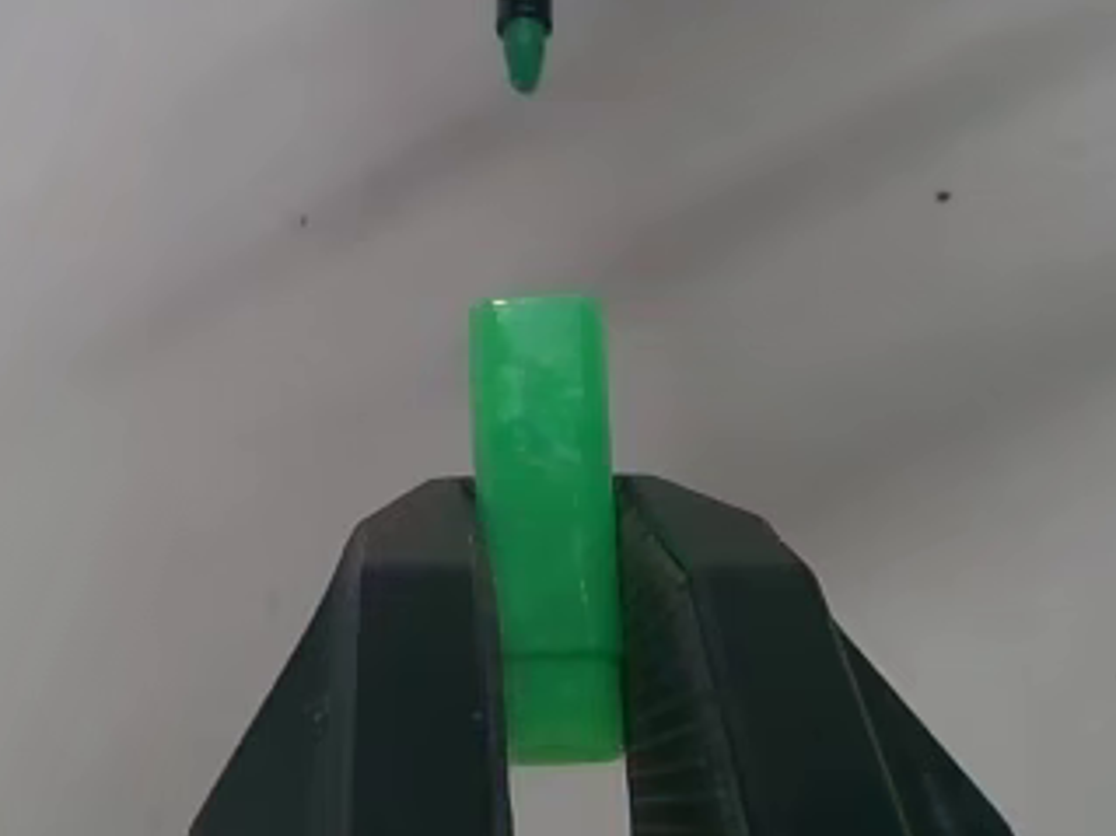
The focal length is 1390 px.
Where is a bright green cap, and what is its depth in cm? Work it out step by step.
Pixel: (540, 466)
Opposite edges: (533, 300), (559, 764)
Apparent span = √((559 - 533)² + (764 - 300)²) = 465 px
Physical span ≈ 3.2 cm
Distance = focal length · physical span / apparent span = 1390 · 3.2 / 465 = 9.6 cm
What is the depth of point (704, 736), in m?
0.069
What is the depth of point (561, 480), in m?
0.094
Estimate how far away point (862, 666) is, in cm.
7.2
